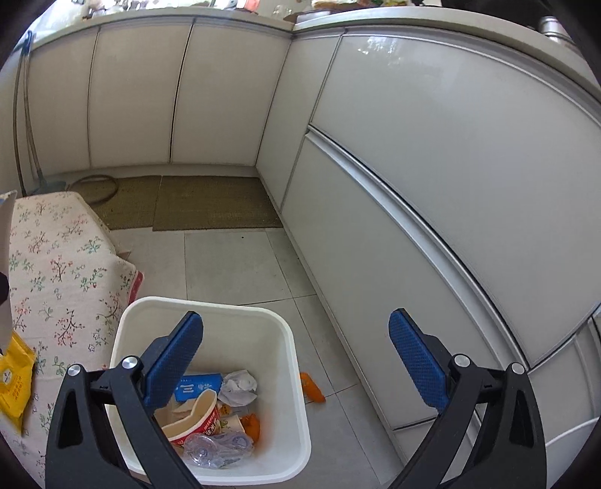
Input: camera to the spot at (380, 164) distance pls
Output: It's 0.387 m away.
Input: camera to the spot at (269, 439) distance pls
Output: It's 0.275 m away.
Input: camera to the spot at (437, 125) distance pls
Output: It's 0.268 m away.
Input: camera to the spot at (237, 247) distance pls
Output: It's 0.748 m away.
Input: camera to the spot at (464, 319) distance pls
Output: It's 0.250 m away.
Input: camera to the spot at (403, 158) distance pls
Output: It's 0.339 m away.
